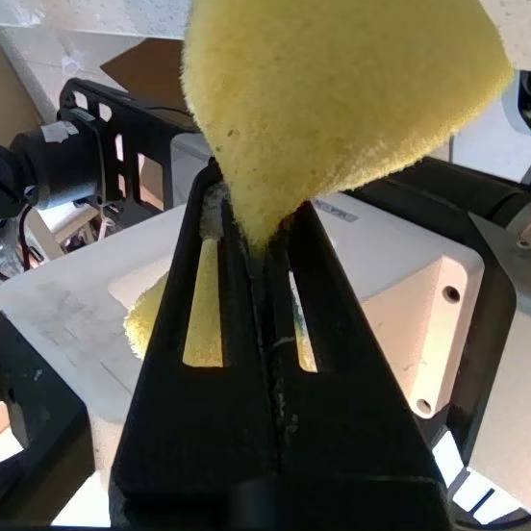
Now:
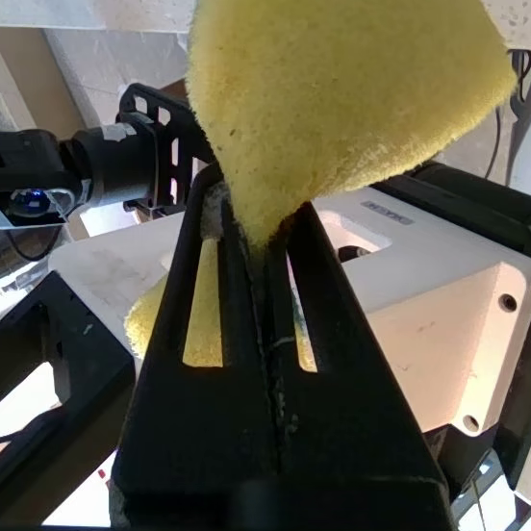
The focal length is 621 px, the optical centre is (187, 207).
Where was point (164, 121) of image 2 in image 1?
[105, 117]
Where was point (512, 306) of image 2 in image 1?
[455, 297]
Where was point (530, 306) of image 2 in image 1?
[472, 295]
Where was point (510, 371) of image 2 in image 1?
[457, 357]
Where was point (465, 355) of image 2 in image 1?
[414, 345]
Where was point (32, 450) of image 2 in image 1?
out of view
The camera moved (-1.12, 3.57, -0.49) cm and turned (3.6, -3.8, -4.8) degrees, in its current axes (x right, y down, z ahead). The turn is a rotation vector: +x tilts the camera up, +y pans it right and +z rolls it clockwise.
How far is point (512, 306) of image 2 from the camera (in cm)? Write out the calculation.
Same point in image 1: (455, 297)
Lens distortion: small
With the camera's turn undone = (455, 297) rotated by (-3.6, 3.8, 4.8) degrees = (498, 366)
Shift in y = 366 - 306 = 60 px
Pixels from centre = 366 - 207 = 159 px
Depth = (focal length · move down - pixels from centre · move ahead) / shift = (621 · 3.57 - 159 · (-0.49)) / 60 = (2216.97 - (-77.91)) / 60 = 2294.88 / 60 = 38.2 cm
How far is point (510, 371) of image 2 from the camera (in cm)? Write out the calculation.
Same point in image 1: (457, 357)
Lens distortion: small
With the camera's turn undone = (457, 357) rotated by (-3.6, 3.8, 4.8) degrees = (497, 430)
Shift in y = 430 - 371 = 59 px
Pixels from centre = 430 - 207 = 223 px
Depth = (focal length · move down - pixels from centre · move ahead) / shift = (621 · 3.57 - 223 · (-0.49)) / 59 = (2216.97 - (-109.27)) / 59 = 2326.24 / 59 = 39.4 cm
